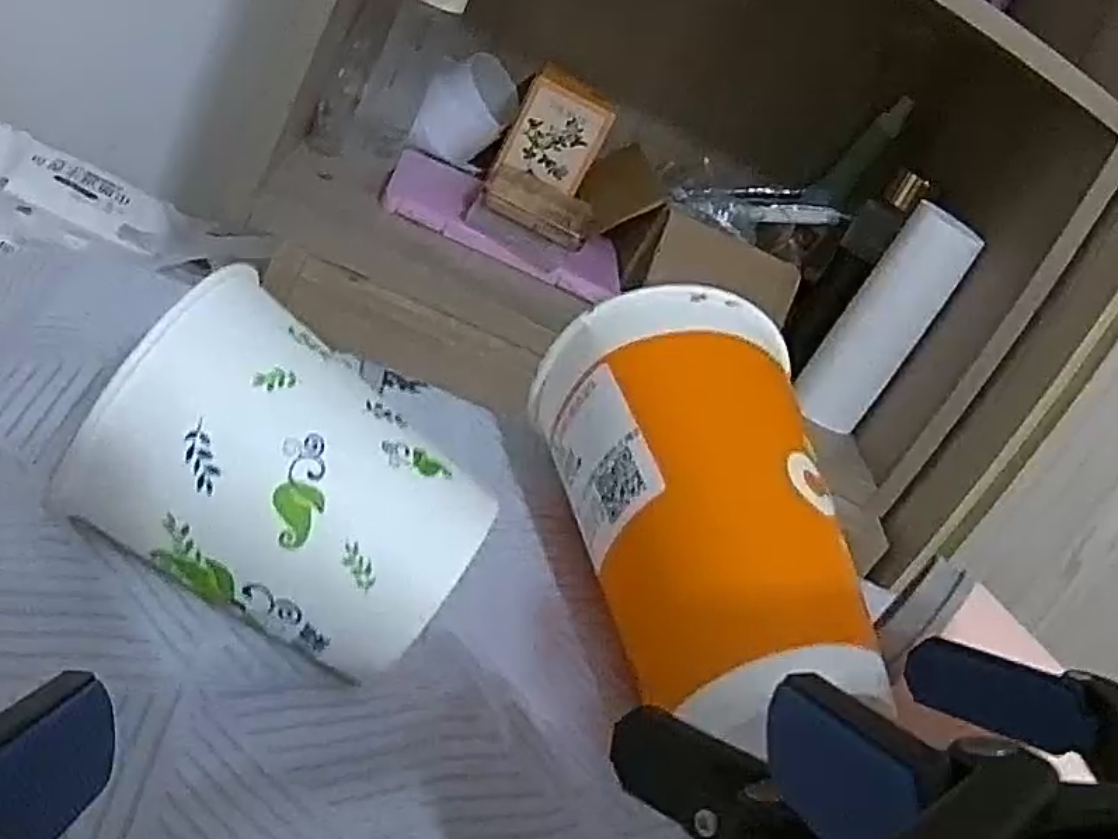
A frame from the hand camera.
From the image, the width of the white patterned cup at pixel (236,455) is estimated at 7.9 centimetres.
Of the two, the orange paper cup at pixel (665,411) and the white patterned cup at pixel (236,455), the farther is the orange paper cup.
